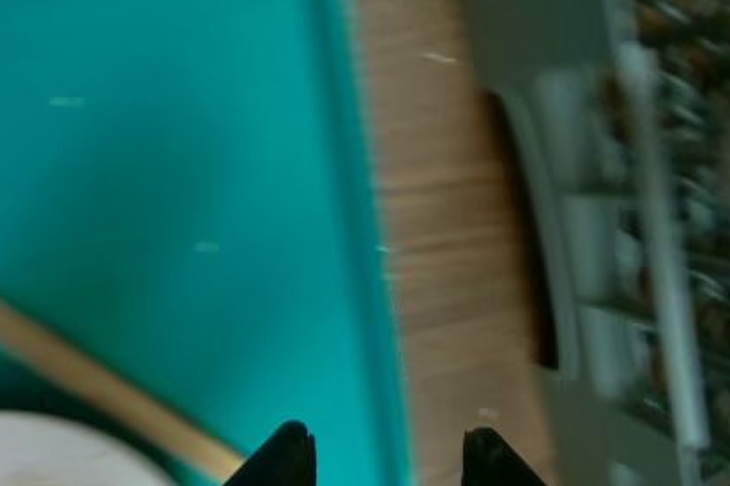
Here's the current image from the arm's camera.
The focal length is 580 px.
<question>What is the lateral distance, with direction, from the gripper tips to the teal tray at 96,147? Measure in cm.</question>
<answer>left: 12</answer>
<question>Checking: how far is the teal tray at 96,147 from my camera right now? Measure in cm.</question>
<answer>23</answer>
